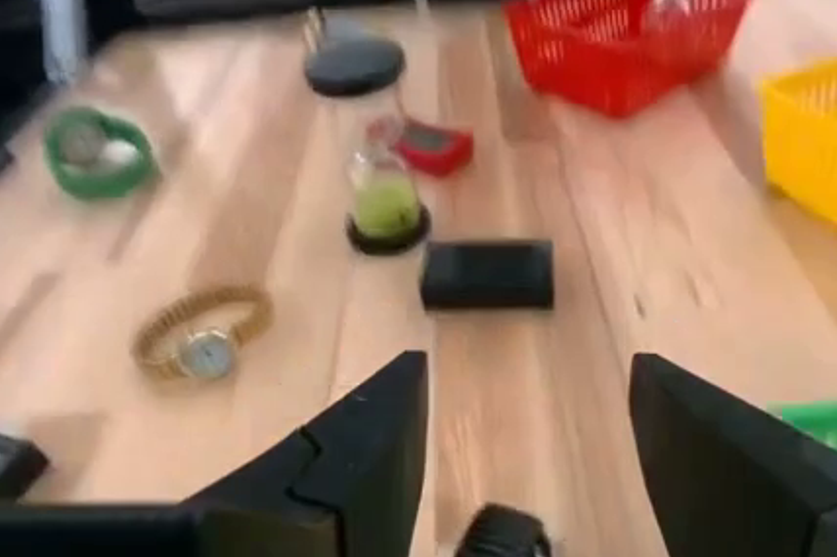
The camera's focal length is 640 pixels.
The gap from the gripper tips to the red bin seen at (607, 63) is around 330 mm.
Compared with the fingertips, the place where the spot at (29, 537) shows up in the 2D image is lower.
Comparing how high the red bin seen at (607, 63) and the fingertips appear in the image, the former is higher.
